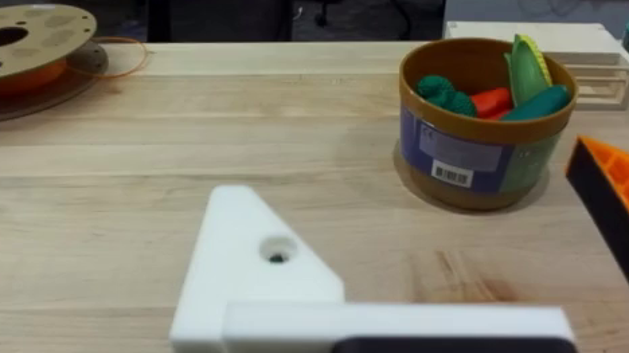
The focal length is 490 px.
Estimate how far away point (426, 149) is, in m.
0.380
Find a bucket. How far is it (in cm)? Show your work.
Location: (475, 159)
Edges: (401, 124), (566, 124)
Size in the image = 566 - 401 = 165 px
True size ~ 12.2 cm
Distance = focal length * true size / size in the image = 490 * 12.2 / 165 = 36.2 cm
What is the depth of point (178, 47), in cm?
64.7
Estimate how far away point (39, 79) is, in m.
0.551
